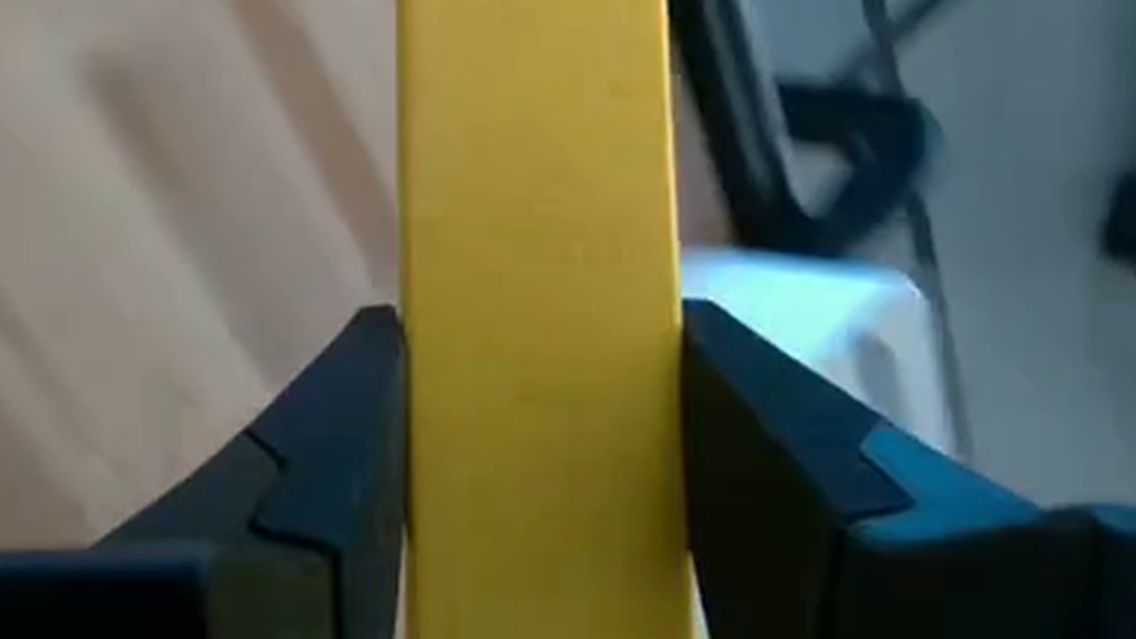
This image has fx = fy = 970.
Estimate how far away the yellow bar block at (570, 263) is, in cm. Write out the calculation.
Actual size ≈ 2.8 cm
Opposite edges: (403, 267), (677, 262)
Apparent size = sqrt((677 - 403)^2 + (267 - 262)^2) = 274 px
Depth = focal length * actual size / apparent size = 970 * 2.8 / 274 = 9.9 cm
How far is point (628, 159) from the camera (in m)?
0.10
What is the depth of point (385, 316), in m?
0.10
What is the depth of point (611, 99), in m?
0.10
